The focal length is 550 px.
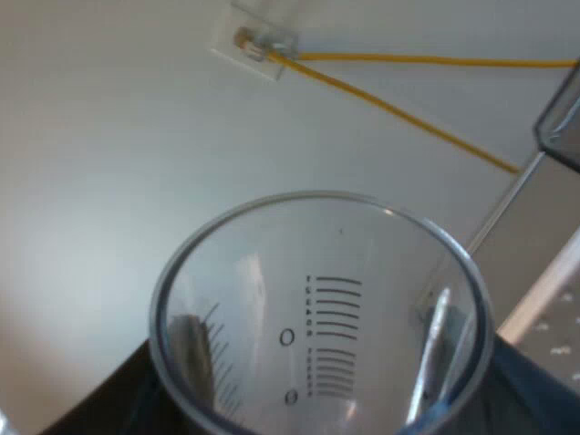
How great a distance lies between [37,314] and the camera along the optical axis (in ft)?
3.193

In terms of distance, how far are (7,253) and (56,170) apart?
0.568 ft

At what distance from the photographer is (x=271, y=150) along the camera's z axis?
911 mm

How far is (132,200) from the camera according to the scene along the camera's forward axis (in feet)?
2.975

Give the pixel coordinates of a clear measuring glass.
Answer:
(327, 298)

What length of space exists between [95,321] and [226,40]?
1.764 feet

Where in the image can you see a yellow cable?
[406, 116]

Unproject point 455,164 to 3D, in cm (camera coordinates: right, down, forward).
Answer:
(28.8, -9.2, 96.4)

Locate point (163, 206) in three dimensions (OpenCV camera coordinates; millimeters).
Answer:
(-208, -18, 918)

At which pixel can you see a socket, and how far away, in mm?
[250,44], 843 mm

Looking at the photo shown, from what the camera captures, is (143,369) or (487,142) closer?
(143,369)

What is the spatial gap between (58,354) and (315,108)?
638 millimetres

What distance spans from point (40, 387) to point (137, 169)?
0.479 m

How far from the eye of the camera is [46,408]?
3.495ft

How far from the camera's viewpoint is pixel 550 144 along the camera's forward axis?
0.220m

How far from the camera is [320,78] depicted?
2.869 feet

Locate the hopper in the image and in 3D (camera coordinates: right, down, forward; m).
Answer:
(564, 126), at (0.107, -0.036, 0.217)

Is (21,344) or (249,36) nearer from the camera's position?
(249,36)

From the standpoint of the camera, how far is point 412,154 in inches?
37.21

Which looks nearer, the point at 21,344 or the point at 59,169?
the point at 59,169

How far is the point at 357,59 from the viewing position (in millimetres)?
872
